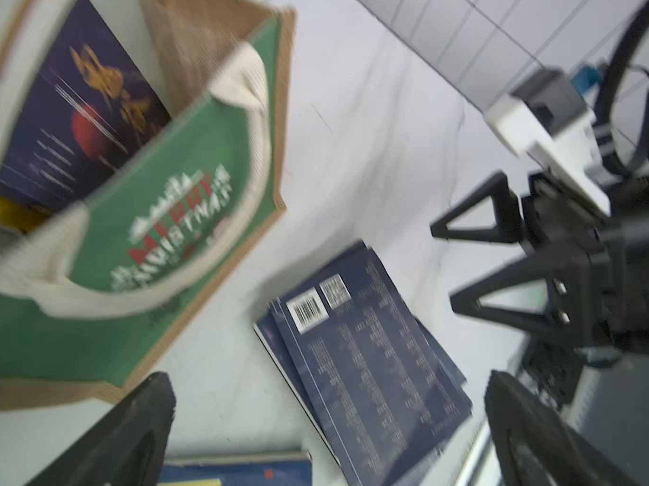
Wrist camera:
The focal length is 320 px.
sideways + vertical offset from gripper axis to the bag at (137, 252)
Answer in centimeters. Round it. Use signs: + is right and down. [-11, 2]
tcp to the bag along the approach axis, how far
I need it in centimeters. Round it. 10
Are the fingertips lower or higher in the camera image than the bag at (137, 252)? lower
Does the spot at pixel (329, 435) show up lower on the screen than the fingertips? yes
